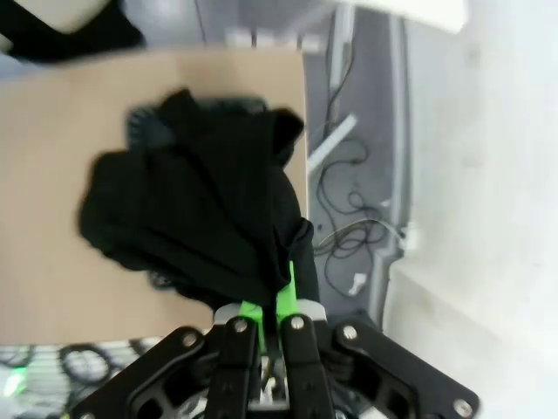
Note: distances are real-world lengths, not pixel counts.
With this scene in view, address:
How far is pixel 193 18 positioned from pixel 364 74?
938 mm

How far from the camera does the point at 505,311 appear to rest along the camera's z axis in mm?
1143

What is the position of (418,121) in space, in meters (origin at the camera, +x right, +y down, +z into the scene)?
(0.772, -0.530, 1.614)

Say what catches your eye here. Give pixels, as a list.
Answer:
- black garment [201, 209]

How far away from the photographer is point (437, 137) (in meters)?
1.491

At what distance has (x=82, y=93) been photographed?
484 millimetres

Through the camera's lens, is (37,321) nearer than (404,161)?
Yes

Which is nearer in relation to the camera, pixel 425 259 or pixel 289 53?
pixel 289 53

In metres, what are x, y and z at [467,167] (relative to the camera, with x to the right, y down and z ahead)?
(0.891, -0.236, 1.320)

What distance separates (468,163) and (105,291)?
1507 mm

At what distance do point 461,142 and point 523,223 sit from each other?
498 mm

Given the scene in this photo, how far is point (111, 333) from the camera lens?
62.2 centimetres

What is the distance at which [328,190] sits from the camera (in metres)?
1.697

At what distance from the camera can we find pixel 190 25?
1.264 metres

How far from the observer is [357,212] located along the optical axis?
5.834 ft

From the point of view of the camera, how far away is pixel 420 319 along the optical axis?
1.661 metres

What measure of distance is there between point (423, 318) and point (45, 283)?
5.814 ft

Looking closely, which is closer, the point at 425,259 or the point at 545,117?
the point at 545,117
